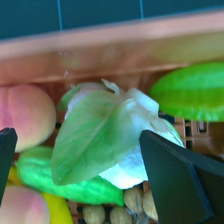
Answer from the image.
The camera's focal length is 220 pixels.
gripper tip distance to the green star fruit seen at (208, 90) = 13 cm
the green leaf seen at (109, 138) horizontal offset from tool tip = Right 2 cm
